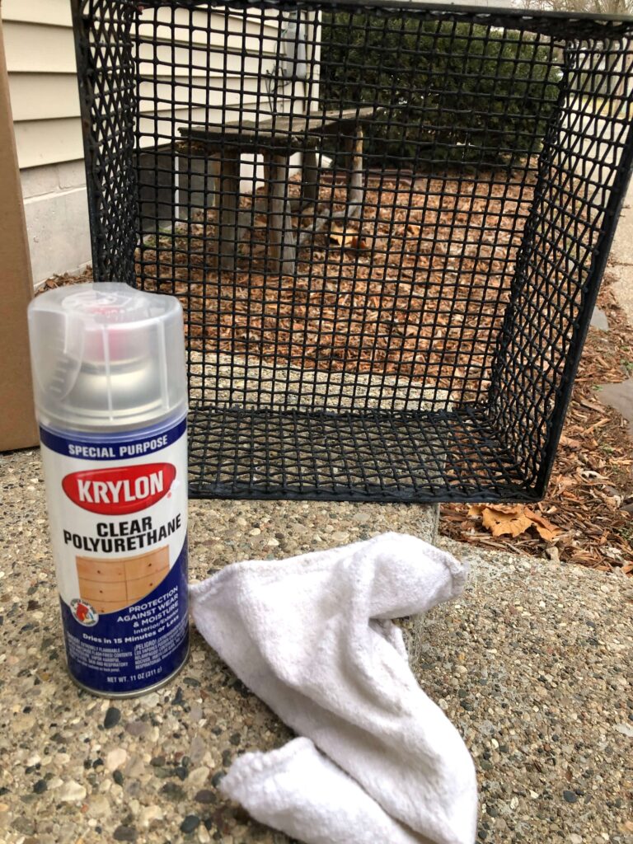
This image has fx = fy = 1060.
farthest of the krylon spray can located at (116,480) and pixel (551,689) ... Pixel (551,689).
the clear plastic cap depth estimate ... 46 cm.
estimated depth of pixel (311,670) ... 53 cm.
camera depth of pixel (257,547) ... 66 cm.
